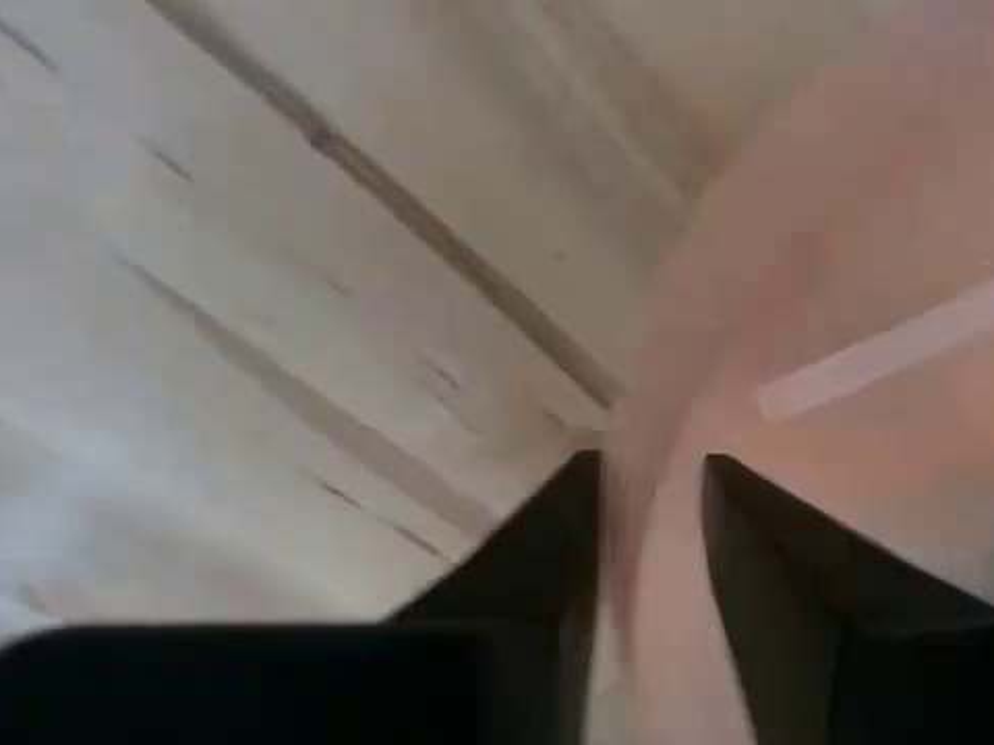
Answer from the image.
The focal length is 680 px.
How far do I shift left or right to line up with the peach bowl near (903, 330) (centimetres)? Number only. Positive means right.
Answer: 6.2
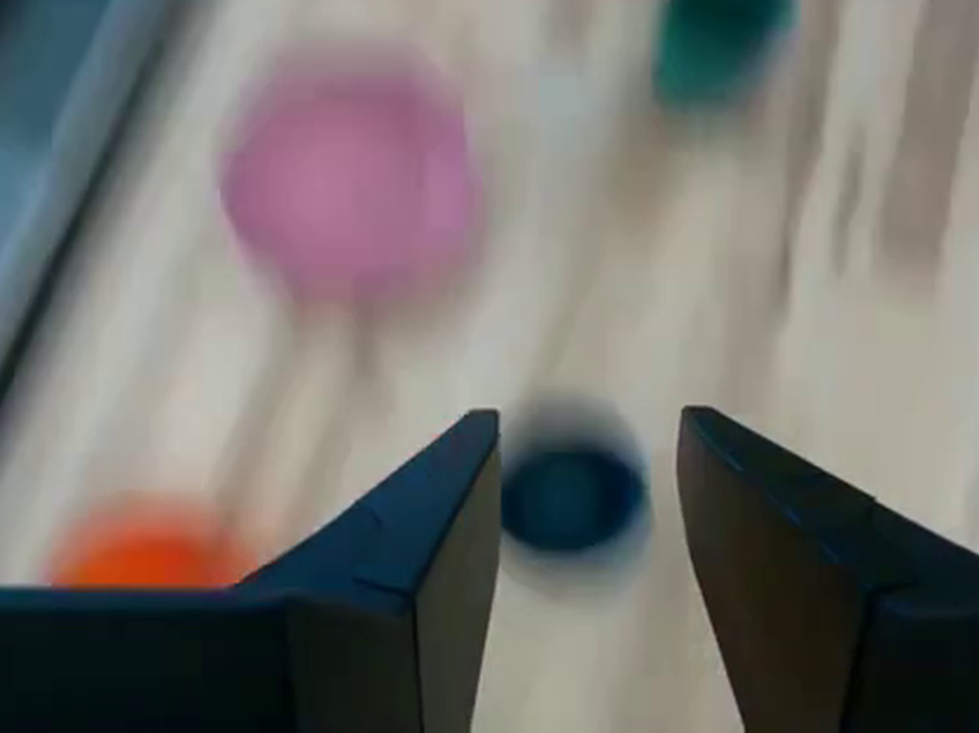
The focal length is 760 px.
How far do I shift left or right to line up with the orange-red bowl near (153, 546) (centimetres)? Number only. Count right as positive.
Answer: -22.6
